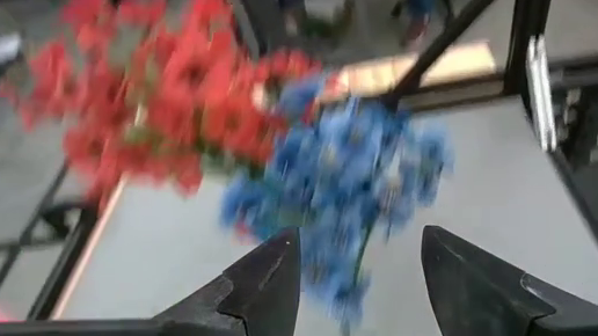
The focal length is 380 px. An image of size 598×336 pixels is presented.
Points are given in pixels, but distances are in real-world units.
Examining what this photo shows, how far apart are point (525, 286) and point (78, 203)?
0.722m

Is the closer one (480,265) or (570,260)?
(480,265)

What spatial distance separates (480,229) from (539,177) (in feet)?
0.390

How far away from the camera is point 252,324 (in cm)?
6.2

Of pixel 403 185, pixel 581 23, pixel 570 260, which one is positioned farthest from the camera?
pixel 581 23

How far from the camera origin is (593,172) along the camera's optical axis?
672mm

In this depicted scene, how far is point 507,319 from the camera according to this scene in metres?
0.061

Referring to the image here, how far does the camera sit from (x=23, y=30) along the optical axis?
4157 millimetres

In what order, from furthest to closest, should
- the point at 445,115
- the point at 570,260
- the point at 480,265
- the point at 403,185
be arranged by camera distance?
the point at 445,115 > the point at 570,260 > the point at 403,185 > the point at 480,265

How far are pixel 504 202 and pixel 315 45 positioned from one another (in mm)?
2131

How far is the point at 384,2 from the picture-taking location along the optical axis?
2.655 meters

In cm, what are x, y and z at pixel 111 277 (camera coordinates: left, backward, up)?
(27.5, -56.8, -16.2)

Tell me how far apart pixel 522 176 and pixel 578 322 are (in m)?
0.512

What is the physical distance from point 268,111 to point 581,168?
0.695m

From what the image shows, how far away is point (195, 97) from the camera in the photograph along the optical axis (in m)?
0.248

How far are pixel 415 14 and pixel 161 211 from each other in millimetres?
2153

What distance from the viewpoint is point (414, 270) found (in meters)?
0.445

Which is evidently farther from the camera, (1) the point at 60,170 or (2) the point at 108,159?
(1) the point at 60,170

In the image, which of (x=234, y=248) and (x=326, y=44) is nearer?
(x=234, y=248)

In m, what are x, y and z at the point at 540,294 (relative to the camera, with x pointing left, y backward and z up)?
(-0.042, -0.061, -0.022)

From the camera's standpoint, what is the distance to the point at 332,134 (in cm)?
21.6

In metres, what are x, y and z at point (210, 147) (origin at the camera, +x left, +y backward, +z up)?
(0.060, -0.260, 0.014)

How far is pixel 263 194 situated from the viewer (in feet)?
0.689
